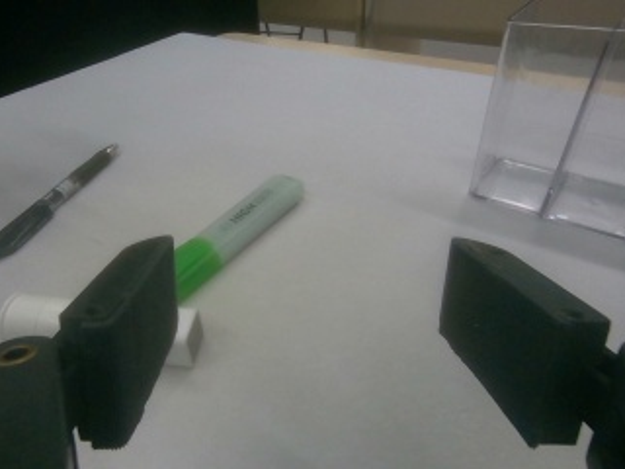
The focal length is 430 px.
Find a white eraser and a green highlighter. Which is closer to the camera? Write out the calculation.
White eraser: pixel (28, 317), depth: about 18.7 cm
Green highlighter: pixel (204, 255), depth: about 22.5 cm
Comparison: 18.7 < 22.5
Answer: white eraser
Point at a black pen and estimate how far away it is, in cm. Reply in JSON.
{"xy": [2, 245], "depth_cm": 26.2}
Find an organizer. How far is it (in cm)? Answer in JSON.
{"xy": [581, 163], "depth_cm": 21.7}
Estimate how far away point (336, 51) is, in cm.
58.7
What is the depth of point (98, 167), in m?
0.331
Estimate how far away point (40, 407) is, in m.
0.052
